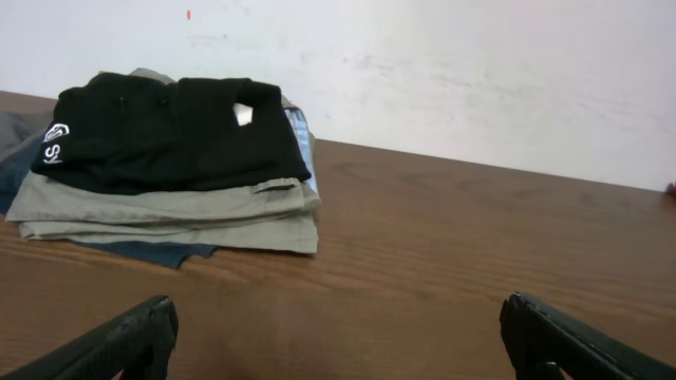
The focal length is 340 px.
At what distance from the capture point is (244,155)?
350 mm

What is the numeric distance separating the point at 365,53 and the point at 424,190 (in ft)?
0.774

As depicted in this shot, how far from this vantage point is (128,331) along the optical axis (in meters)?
0.074

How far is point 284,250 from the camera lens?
0.356 metres

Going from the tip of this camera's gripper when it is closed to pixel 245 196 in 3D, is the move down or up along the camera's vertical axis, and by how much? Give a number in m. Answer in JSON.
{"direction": "up", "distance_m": 0.028}

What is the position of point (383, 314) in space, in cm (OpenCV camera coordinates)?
(3.9, 11.2, 31.1)

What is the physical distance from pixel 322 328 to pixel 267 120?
0.787 feet

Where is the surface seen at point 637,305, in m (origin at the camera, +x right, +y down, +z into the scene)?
(0.337, 0.130, 0.386)

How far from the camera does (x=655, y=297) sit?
0.406 m

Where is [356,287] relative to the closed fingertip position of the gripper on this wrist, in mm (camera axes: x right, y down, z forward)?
(16, 60, 237)

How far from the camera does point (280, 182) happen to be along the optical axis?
1.138ft

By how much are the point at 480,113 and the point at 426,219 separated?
26.1 cm

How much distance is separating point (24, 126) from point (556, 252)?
2.232 feet

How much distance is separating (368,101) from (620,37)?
0.414 m

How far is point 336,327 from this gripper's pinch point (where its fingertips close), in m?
0.211

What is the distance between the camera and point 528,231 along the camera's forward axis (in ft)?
1.574

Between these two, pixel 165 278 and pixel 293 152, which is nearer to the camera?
pixel 165 278

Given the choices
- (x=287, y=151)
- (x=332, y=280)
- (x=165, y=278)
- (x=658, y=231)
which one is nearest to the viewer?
(x=165, y=278)

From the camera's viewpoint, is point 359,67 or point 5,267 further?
point 359,67

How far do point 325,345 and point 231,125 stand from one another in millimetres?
247

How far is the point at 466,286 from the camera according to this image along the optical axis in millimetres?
361

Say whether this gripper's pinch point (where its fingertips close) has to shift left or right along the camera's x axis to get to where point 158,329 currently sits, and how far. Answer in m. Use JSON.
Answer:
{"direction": "left", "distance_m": 0.045}

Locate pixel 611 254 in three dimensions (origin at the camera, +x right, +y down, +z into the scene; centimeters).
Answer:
(37.3, 8.8, 46.9)

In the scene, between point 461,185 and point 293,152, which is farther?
point 461,185

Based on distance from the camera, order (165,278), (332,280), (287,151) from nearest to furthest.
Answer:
(165,278)
(332,280)
(287,151)

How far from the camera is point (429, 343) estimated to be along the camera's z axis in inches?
11.50

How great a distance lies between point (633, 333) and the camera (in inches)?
13.68
